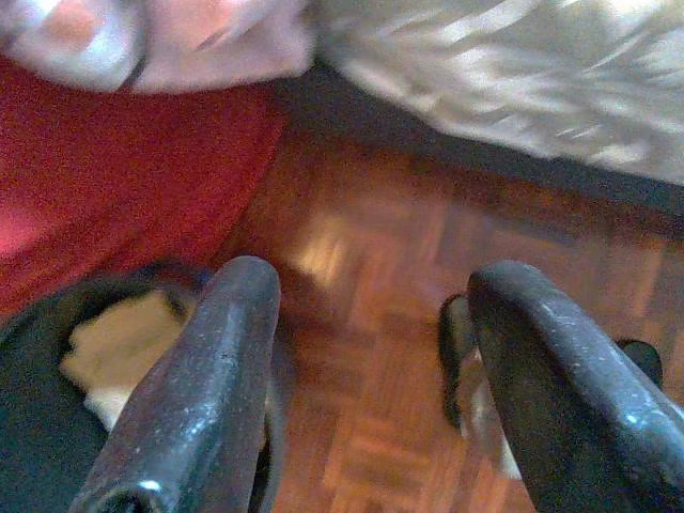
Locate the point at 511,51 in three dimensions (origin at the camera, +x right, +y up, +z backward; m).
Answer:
(0.123, 0.149, -0.315)

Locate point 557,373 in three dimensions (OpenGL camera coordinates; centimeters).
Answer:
(3.2, -1.8, -6.4)

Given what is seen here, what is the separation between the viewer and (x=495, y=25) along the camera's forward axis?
0.968ft

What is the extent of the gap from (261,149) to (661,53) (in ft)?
1.41

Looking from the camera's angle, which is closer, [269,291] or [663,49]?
[269,291]

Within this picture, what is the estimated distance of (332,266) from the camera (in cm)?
65.5

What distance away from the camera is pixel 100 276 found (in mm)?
408

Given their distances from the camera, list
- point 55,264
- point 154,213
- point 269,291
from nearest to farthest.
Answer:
point 269,291, point 55,264, point 154,213

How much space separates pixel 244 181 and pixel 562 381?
0.55 metres

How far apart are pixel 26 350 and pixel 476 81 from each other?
1.551 feet

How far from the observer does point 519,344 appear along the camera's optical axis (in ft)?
0.25

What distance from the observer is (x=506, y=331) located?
83 mm

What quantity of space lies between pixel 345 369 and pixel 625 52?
51.0cm

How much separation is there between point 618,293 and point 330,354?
1.422 feet

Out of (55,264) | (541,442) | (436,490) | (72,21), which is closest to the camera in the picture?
(541,442)

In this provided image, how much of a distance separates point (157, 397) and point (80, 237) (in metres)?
0.37

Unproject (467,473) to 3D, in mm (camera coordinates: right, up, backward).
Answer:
(185, -326, -639)

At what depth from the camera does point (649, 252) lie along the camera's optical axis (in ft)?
2.06

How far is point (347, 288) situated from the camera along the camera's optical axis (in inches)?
25.70

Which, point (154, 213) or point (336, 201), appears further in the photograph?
point (336, 201)

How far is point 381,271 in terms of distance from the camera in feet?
2.13

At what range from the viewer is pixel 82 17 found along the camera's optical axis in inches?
9.66
